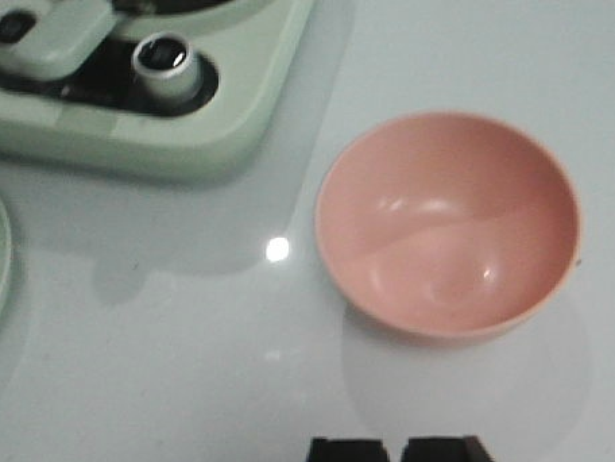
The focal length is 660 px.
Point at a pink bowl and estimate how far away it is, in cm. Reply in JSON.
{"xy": [448, 212], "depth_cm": 37.6}
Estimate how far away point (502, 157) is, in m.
0.363
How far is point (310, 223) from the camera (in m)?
0.405
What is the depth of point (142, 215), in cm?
40.5
